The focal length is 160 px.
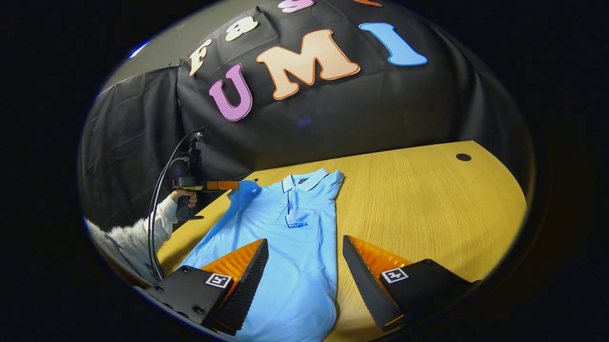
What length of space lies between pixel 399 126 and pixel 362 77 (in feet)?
0.78

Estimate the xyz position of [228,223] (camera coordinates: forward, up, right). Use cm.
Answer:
(38.6, -16.1, -22.5)

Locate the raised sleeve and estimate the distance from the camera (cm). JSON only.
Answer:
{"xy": [245, 193], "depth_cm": 47.7}

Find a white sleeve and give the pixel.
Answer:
(164,216)

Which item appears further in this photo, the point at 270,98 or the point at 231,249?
the point at 270,98

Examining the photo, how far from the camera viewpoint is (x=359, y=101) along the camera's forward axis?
45.2cm

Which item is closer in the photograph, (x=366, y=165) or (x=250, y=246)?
(x=250, y=246)

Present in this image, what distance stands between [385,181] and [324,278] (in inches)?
11.39

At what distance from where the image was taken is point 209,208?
21.16 inches

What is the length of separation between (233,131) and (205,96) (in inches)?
13.71

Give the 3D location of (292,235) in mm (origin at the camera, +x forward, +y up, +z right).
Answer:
(279, -136, -24)

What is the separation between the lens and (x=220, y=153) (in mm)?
809

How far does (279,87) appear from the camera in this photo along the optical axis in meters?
0.51

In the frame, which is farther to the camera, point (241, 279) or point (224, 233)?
point (224, 233)

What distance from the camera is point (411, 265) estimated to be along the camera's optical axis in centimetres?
6.1

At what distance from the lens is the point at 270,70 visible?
1.566ft

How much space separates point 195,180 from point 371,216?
394 millimetres

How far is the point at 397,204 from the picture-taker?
25.6cm

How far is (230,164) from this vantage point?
0.83 m
